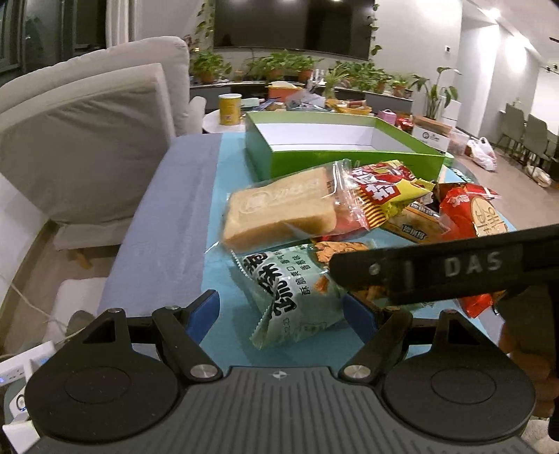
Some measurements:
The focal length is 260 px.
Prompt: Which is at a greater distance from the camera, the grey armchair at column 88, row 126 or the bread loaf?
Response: the grey armchair

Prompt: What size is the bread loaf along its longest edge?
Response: 105 mm

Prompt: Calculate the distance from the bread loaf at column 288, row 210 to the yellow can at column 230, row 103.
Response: 813 mm

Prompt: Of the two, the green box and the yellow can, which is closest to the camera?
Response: the green box

